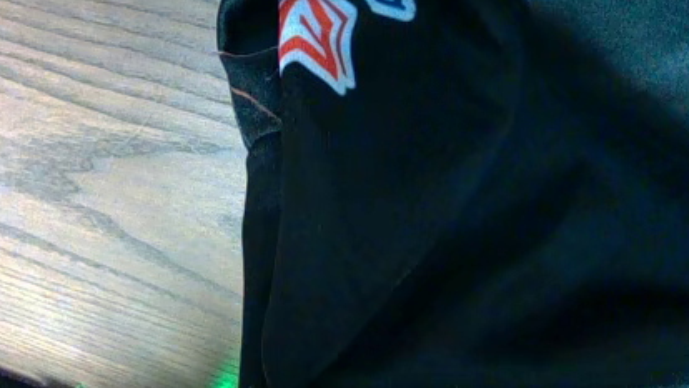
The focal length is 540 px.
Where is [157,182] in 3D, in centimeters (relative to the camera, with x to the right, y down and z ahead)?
(-6.8, -0.4, 19.2)

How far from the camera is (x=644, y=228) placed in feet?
0.50

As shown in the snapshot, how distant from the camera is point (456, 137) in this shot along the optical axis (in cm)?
14.3

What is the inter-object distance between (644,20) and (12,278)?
0.897 ft

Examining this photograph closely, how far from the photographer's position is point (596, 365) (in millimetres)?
160

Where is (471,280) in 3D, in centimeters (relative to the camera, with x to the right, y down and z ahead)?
(3.5, 2.4, 15.5)

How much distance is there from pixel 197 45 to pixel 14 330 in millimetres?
219

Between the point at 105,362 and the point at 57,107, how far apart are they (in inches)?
5.98

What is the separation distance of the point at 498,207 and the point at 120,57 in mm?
122

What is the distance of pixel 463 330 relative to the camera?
0.510ft

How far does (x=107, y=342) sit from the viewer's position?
260 millimetres

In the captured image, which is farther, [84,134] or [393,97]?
[84,134]

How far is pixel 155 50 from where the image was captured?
16.2 cm

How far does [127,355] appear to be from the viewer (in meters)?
0.26

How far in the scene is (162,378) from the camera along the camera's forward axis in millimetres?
266

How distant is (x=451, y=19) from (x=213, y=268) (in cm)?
12.9

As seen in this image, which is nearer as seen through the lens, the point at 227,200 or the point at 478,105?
the point at 478,105

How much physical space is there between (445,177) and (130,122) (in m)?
0.11

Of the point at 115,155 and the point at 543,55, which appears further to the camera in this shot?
the point at 115,155

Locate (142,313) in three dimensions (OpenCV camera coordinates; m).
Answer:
(-0.093, 0.055, 0.239)

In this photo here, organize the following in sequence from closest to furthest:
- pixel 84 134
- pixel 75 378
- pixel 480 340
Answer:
1. pixel 480 340
2. pixel 84 134
3. pixel 75 378

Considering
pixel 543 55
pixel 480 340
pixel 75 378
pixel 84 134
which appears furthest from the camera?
pixel 75 378

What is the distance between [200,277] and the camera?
0.21 meters
